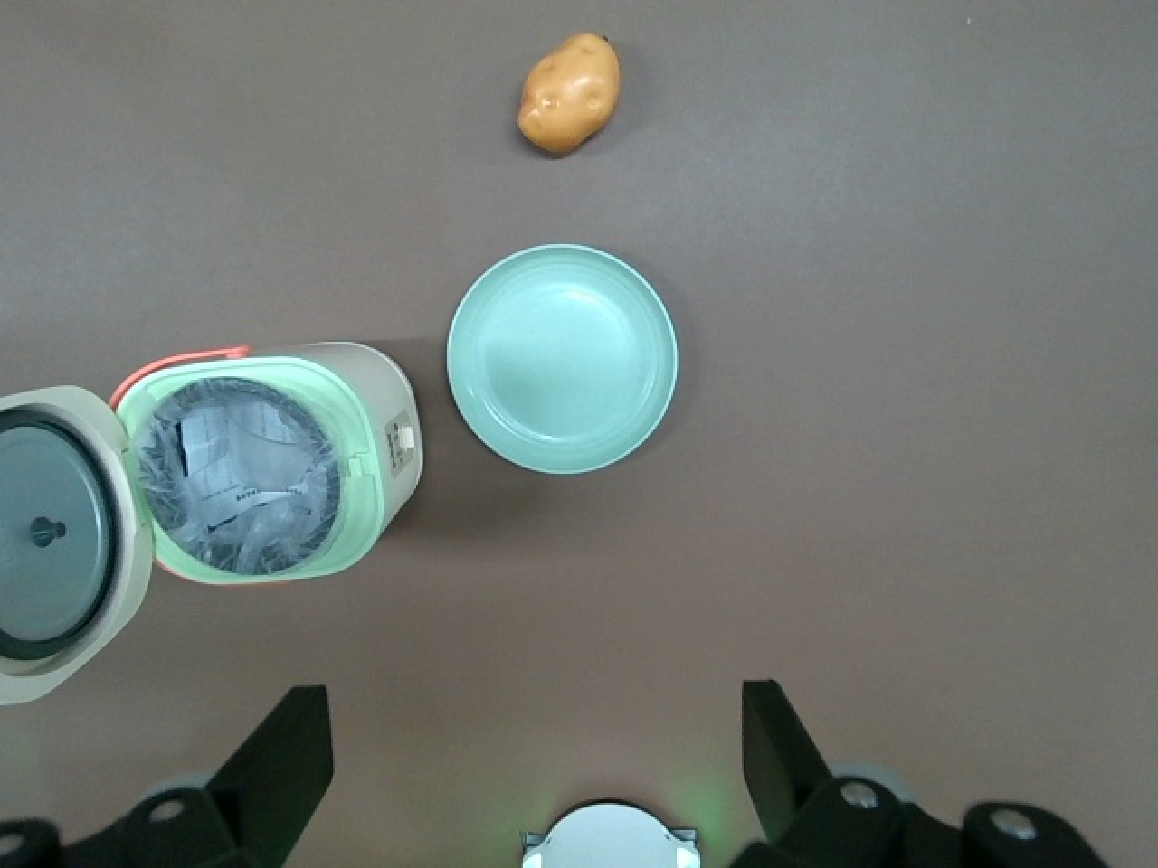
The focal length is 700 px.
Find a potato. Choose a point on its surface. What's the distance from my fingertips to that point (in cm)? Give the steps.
Where the fingertips would meet: at (543, 674), depth: about 15.5 cm
Potato: at (572, 85), depth: about 52.5 cm
Forward = object depth - fingertip depth = 52.5 - 15.5 = 37.0 cm
Right of the fingertips: about -0.1 cm
Down from the fingertips: about -31.8 cm
Straight-line distance = sqrt(forward^2 + right^2 + down^2) = sqrt(37.0^2 + (-0.1)^2 + (-31.8)^2) = 48.8 cm
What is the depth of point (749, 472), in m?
0.64
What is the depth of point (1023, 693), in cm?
68.2
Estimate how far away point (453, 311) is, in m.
0.62
